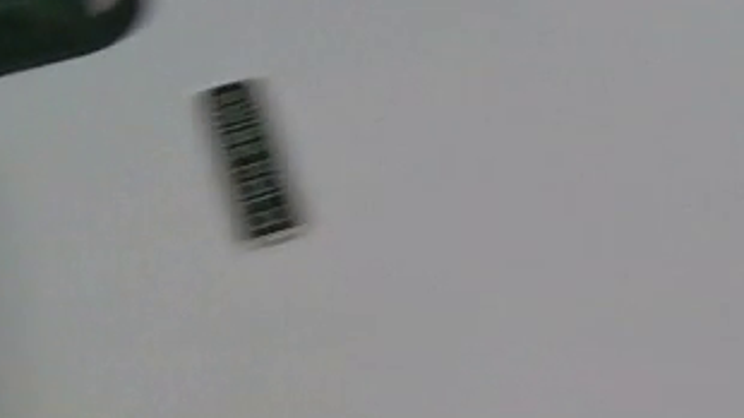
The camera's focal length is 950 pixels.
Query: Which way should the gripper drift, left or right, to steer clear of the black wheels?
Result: right
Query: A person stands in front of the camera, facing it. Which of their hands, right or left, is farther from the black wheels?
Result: left
